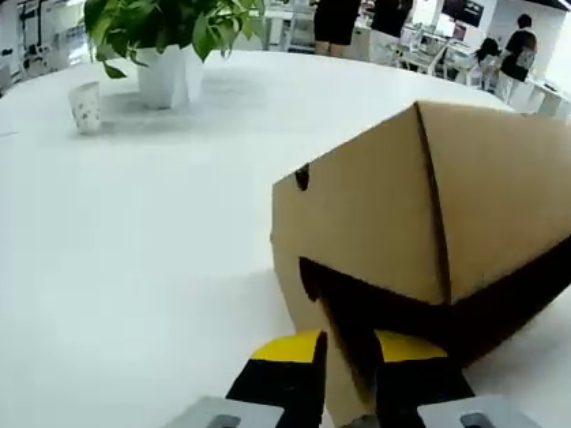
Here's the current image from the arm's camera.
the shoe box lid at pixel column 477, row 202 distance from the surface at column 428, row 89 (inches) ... 36.4
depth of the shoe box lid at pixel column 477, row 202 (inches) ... 2.3
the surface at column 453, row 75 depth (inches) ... 104.5
